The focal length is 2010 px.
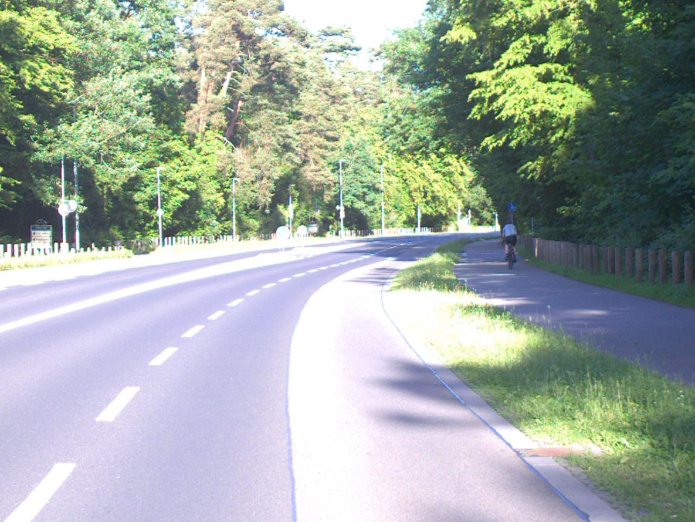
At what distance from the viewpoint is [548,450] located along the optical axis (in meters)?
14.2

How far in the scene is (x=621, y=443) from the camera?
1421cm

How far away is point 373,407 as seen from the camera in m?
17.3

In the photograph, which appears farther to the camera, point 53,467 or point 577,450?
point 577,450

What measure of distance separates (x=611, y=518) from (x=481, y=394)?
7976 mm

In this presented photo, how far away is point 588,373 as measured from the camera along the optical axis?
1980 centimetres

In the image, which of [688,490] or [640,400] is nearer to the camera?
[688,490]

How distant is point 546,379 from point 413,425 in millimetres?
3797

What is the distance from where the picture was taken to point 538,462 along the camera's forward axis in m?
13.5

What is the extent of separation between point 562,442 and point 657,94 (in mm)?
31878

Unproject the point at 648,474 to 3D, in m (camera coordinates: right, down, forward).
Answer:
(1.87, 1.32, 12.58)

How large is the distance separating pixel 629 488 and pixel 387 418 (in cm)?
463

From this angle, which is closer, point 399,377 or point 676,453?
point 676,453

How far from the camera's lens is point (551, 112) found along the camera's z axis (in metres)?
70.4

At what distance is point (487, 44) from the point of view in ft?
252

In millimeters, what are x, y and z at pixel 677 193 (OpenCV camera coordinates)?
(7587, -1547, 46518)

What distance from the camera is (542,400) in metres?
17.5

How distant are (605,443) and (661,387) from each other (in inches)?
142

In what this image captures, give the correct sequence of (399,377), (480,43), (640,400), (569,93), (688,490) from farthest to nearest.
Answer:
(480,43), (569,93), (399,377), (640,400), (688,490)

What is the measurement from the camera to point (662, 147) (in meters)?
47.5

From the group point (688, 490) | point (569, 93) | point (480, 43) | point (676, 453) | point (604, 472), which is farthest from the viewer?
point (480, 43)

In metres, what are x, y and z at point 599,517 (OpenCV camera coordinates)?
(1.36, 1.37, 10.90)

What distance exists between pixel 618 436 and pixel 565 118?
55.7 m
